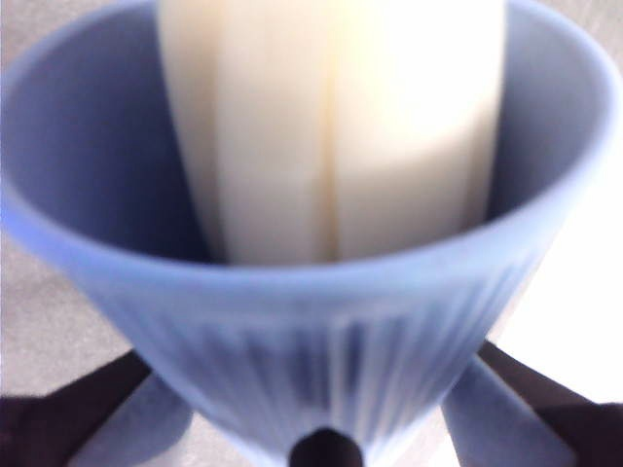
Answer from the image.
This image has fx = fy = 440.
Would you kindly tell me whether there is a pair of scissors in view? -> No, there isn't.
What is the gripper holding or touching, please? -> A blue ribbed cup
Which is more close to camera, pixel (233, 328) or pixel (75, 337)? -> pixel (233, 328)
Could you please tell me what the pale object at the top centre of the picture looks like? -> It is a smooth, cream-white object with lengthwise ridges or grooves.
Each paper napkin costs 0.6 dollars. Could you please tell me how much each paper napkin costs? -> 0.6 dollars
